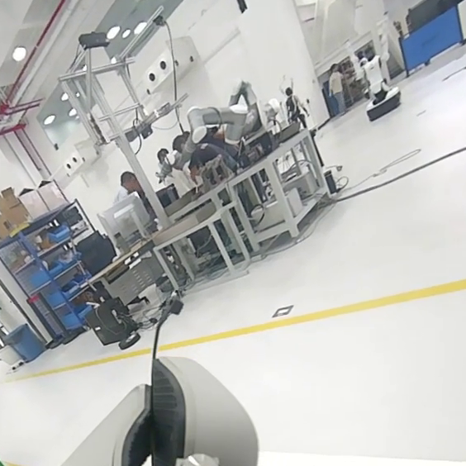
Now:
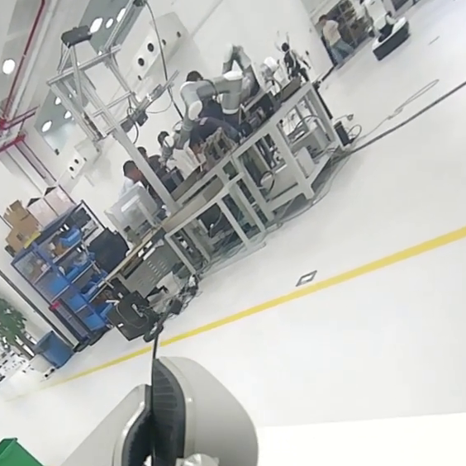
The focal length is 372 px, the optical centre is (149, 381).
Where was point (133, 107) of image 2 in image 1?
[139, 119]
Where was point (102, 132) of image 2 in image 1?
[106, 137]
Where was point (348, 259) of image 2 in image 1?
[323, 299]
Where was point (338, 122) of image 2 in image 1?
[328, 171]
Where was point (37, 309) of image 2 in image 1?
[14, 299]
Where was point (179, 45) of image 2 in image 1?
[191, 69]
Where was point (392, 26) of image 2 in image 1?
[386, 93]
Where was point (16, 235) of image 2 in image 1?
[4, 222]
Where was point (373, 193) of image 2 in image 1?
[351, 242]
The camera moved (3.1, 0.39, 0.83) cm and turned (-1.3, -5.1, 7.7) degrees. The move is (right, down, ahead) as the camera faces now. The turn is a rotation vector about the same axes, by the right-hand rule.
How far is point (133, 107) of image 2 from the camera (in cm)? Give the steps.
Same point in image 1: (139, 119)
Lens distortion: small
Corrected for the turn = (139, 119) rotated by (1.3, 5.1, -7.7) degrees = (136, 108)
Disparity in x = 136 − 133 = 3 px, too small to triangulate
Depth by eye ≈ 407.6 cm
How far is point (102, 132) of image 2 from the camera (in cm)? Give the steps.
Same point in image 1: (106, 137)
Lens distortion: small
Corrected for the turn = (106, 137) rotated by (1.3, 5.1, -7.7) degrees = (106, 133)
Disparity in x = 106 − 102 = 4 px, too small to triangulate
Depth by eye ≈ 381.7 cm
